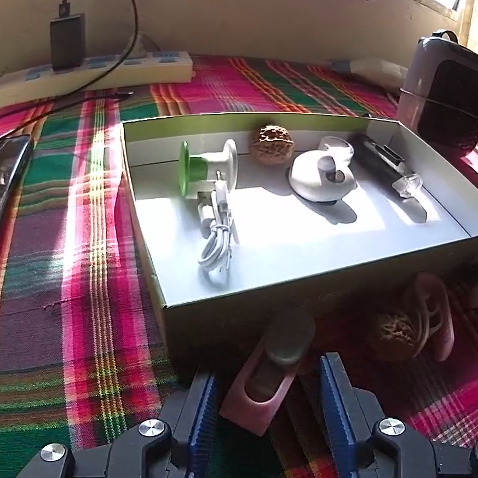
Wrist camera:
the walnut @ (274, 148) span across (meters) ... 0.03
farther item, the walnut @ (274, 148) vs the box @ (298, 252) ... walnut
